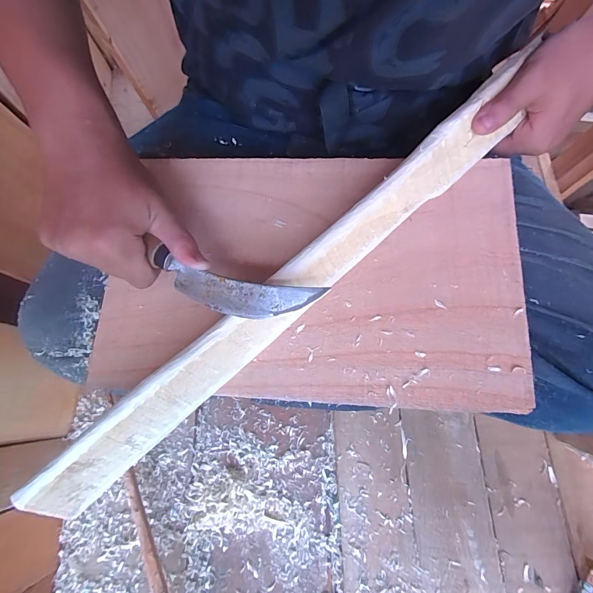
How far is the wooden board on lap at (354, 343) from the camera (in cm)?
27.4
